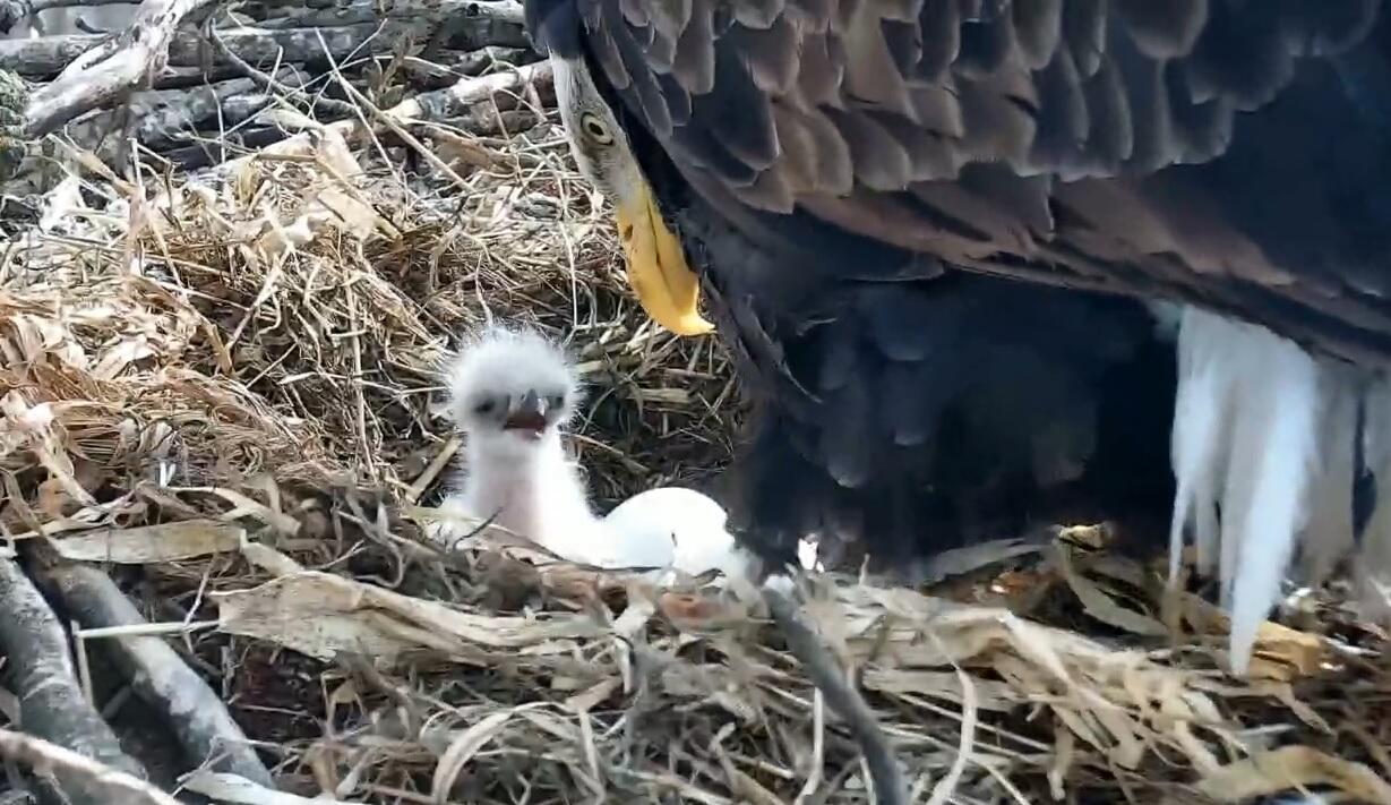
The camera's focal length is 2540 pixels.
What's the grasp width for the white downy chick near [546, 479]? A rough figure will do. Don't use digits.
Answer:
eight centimetres
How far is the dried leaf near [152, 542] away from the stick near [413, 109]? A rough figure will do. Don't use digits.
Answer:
fifty-two centimetres
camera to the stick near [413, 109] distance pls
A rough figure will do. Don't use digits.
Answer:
one hundred twenty-eight centimetres
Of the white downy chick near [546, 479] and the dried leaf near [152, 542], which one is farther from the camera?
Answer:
the white downy chick
